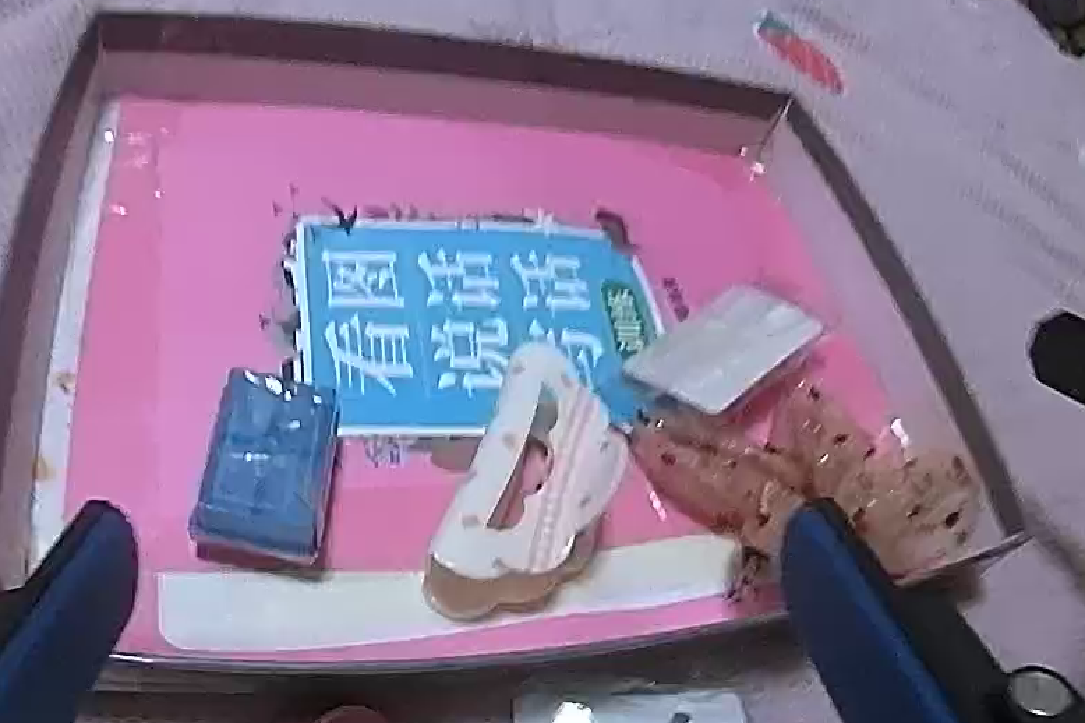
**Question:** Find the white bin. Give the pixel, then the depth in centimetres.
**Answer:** This image doesn't seem to have a white bin in it.

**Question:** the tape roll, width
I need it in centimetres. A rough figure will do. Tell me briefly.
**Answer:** The camera can't see the tape roll from here.

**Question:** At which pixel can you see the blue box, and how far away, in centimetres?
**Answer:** (265, 464), 20 cm

